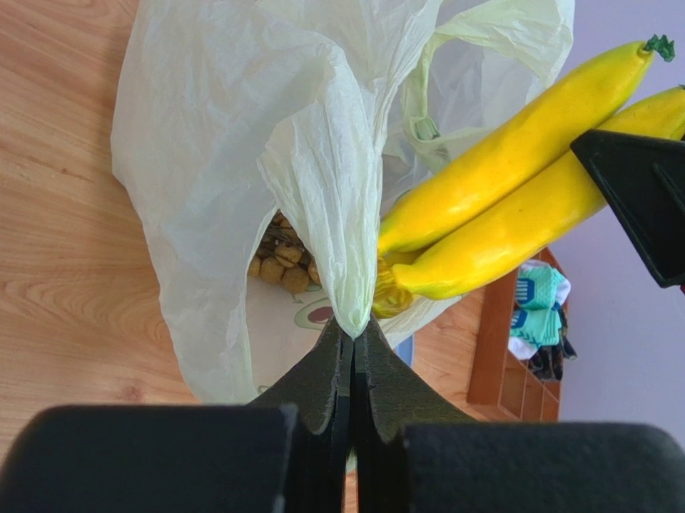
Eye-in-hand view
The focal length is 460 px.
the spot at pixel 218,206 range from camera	9 inches.
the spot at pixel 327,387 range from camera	3 inches.
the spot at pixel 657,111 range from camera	8 inches.
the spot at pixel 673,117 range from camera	8 inches.
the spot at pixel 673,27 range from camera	26 inches.
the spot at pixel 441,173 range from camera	9 inches.
